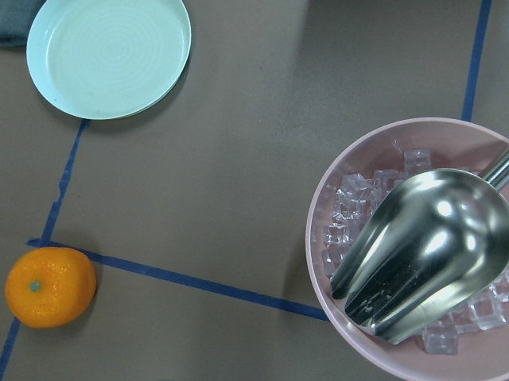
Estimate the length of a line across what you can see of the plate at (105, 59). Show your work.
True size ≈ 17.9 cm
Edge pixels: (27, 59), (186, 59)
Size in the image = 186 − 27 = 159 px
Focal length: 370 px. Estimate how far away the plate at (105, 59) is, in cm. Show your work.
Distance = focal length × true size ÷ size in the image = 370 × 17.9 ÷ 159 = 41.7 cm
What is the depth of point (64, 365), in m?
0.36
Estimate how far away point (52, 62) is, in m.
0.42
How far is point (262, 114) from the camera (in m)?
0.40
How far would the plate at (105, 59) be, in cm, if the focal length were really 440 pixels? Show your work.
Distance = focal length × true size ÷ size in the image = 440 × 17.9 ÷ 159 = 49.5 cm
